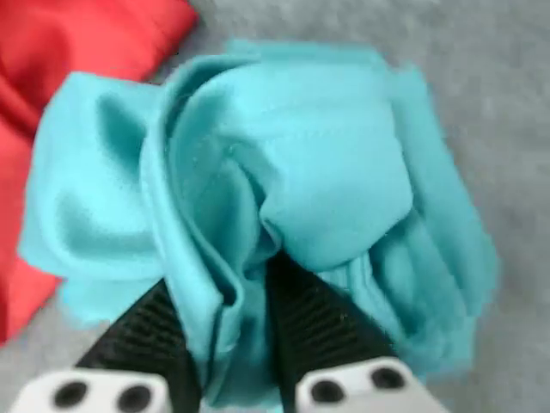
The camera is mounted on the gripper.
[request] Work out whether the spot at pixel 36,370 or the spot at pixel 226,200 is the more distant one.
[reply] the spot at pixel 36,370
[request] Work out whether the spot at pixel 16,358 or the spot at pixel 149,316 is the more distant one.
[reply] the spot at pixel 16,358
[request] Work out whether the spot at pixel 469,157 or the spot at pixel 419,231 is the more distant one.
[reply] the spot at pixel 469,157
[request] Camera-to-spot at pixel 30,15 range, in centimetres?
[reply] 14 cm
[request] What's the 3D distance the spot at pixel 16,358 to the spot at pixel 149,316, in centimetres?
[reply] 14 cm
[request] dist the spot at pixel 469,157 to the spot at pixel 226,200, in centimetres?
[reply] 11 cm
